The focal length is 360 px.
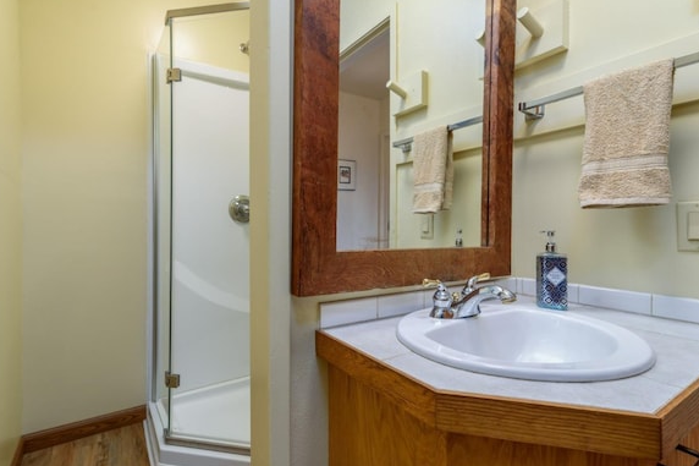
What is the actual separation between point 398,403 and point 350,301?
29 cm

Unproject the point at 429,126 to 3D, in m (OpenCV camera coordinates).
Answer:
(0.24, -0.33, 1.10)

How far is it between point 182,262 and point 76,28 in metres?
1.15

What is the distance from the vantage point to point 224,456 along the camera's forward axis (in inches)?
52.3

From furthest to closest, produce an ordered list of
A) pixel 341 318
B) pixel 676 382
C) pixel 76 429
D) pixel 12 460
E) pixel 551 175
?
1. pixel 76 429
2. pixel 12 460
3. pixel 551 175
4. pixel 341 318
5. pixel 676 382

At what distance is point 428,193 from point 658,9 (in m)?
0.69

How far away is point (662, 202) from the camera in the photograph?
0.82 m

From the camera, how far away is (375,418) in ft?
2.26

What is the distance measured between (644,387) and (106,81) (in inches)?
83.1

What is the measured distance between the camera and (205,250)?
1820mm

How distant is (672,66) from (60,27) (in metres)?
2.17

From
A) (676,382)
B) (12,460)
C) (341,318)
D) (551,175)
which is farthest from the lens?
(12,460)

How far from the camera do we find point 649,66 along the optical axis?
0.84 meters

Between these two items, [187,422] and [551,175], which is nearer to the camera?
[551,175]

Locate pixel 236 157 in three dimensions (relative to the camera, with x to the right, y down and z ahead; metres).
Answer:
(-0.60, -0.40, 1.84)

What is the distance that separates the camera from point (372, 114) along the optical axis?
955 millimetres

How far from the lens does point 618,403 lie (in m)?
0.47

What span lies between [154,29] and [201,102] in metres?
0.41

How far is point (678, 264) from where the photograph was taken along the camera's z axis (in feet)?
2.90

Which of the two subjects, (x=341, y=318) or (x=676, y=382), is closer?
(x=676, y=382)

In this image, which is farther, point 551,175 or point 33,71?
point 33,71

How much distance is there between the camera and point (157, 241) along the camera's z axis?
173 centimetres

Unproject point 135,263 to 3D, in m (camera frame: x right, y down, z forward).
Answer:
(-1.05, 0.15, 1.70)
